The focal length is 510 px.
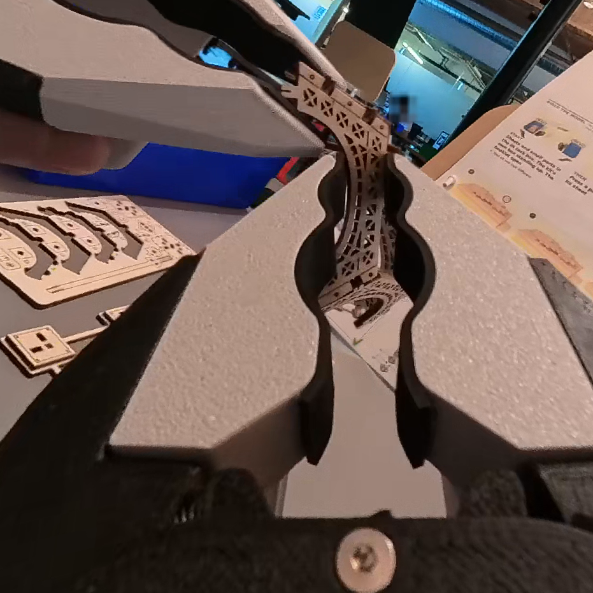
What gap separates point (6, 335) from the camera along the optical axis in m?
0.278

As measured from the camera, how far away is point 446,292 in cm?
8.5

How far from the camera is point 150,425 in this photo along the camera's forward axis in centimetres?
7.3

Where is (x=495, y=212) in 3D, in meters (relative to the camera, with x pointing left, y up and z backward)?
(-0.216, 0.092, -0.515)

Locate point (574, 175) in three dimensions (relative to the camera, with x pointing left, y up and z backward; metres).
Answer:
(-0.301, 0.131, -0.501)

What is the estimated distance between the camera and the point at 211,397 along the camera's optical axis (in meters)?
0.075

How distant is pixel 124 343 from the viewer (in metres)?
0.083

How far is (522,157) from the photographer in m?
0.528

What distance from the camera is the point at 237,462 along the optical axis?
7.1cm

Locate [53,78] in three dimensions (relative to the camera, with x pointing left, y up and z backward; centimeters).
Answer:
(4.7, 4.4, -10.3)

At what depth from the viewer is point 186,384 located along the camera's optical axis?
0.077 m

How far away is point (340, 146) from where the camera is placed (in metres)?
0.130
